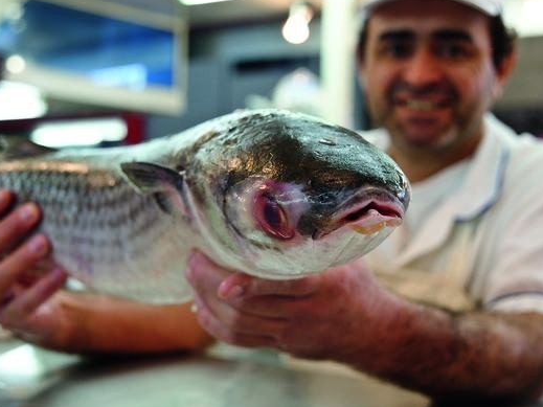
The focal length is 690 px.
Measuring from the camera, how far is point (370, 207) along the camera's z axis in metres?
0.52

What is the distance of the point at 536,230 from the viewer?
4.31 ft

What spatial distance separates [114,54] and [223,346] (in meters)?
4.71

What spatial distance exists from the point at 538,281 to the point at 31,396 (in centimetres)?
88

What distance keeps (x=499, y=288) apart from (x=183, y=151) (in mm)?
773

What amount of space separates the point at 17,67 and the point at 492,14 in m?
3.80

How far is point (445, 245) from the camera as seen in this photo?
4.88 ft

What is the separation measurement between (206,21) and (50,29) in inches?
50.1

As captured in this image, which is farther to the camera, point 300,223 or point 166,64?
point 166,64

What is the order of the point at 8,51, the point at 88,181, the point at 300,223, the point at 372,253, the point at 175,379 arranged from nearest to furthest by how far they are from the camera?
the point at 300,223, the point at 88,181, the point at 175,379, the point at 372,253, the point at 8,51

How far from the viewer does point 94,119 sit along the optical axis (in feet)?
17.9

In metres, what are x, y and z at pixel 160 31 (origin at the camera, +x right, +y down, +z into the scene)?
(-0.92, -1.42, 5.71)

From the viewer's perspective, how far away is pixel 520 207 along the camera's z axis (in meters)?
1.38

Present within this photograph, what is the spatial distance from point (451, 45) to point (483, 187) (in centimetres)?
31

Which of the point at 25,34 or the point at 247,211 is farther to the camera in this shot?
the point at 25,34

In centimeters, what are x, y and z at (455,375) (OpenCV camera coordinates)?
(29, 27, 106)

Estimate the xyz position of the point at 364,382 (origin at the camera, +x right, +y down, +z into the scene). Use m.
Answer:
(0.16, 0.30, 1.16)

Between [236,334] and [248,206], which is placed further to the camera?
[236,334]

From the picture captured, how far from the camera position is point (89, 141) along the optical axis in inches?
209

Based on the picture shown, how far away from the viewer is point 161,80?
5583mm

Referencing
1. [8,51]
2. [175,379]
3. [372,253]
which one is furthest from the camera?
[8,51]

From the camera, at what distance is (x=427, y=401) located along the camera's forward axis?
3.47ft

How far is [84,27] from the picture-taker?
5517 mm
